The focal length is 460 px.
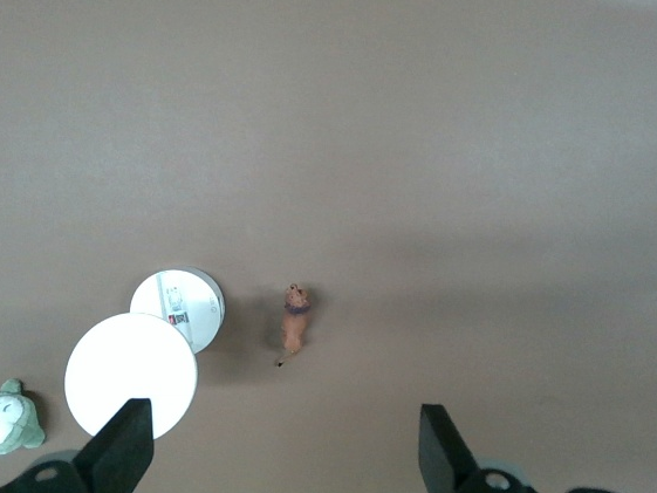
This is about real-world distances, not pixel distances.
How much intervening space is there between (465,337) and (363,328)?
14.9cm

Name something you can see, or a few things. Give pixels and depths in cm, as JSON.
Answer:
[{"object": "lion statue", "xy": [294, 324], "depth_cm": 57.2}]

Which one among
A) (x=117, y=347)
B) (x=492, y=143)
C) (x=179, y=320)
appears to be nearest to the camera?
(x=117, y=347)

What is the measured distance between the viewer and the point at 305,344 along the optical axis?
0.637 m

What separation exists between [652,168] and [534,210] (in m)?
0.179

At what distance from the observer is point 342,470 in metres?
0.661

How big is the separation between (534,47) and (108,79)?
1.853ft

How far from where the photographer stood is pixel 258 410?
642mm

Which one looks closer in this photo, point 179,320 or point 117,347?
point 117,347

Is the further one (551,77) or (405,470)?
(405,470)

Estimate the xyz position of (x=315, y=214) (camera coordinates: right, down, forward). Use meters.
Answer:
(-0.018, -0.043, 0.620)

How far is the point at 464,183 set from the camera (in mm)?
632

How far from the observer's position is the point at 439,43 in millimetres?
610

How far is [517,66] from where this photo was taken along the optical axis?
0.621 metres

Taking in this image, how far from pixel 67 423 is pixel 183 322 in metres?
0.236

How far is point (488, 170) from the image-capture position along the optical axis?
2.076ft

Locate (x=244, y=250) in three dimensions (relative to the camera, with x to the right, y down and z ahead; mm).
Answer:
(-115, 5, 617)

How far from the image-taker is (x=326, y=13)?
594mm
